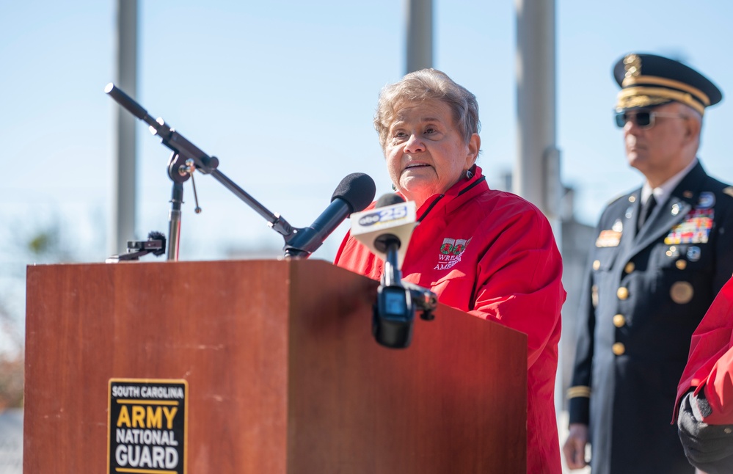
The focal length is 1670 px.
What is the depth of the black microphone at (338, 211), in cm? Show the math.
Edge pixels: (369, 176), (287, 257)
Real size across the view: about 25.9 cm
Apparent size = sqrt((369 - 287)^2 + (257 - 176)^2) = 115 px
Depth = focal length * real size / apparent size = 1670 * 25.9 / 115 = 376.1 cm
